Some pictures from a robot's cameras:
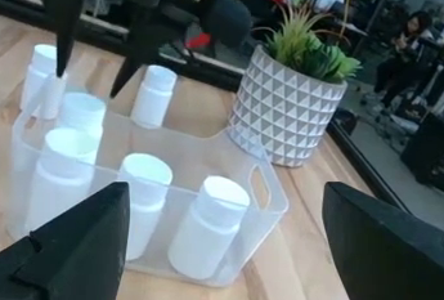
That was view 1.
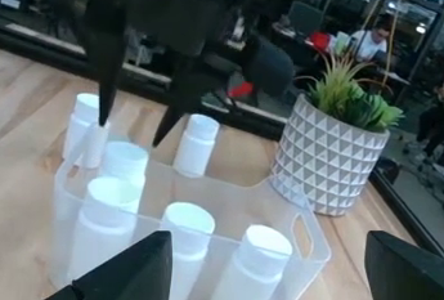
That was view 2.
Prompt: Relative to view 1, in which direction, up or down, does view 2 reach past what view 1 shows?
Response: Up.

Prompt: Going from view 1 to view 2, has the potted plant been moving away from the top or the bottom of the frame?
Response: The top.

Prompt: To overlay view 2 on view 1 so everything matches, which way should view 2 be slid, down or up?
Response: Up.

